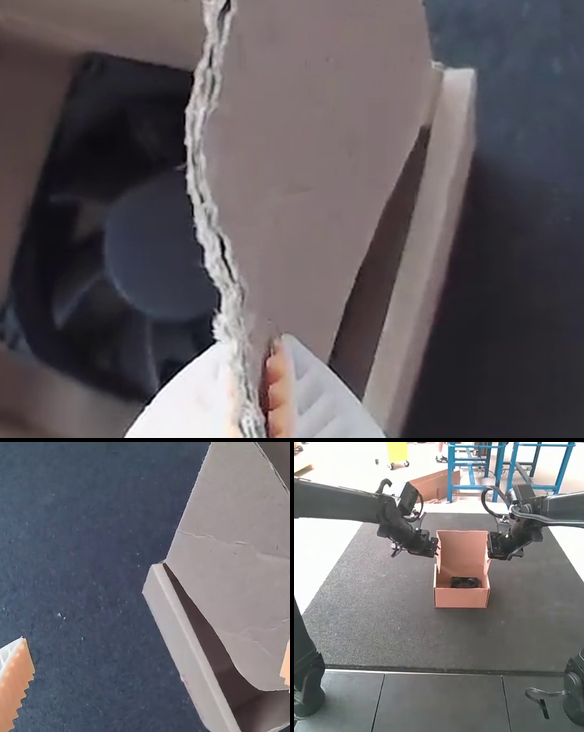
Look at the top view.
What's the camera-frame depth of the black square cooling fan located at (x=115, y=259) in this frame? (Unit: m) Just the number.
0.248
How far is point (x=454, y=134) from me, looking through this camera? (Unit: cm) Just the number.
17.4
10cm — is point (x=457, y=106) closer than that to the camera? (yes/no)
No.
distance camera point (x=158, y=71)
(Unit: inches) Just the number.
10.2
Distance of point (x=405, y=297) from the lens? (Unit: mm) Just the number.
173
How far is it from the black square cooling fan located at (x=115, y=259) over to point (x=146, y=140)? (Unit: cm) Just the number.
3.7
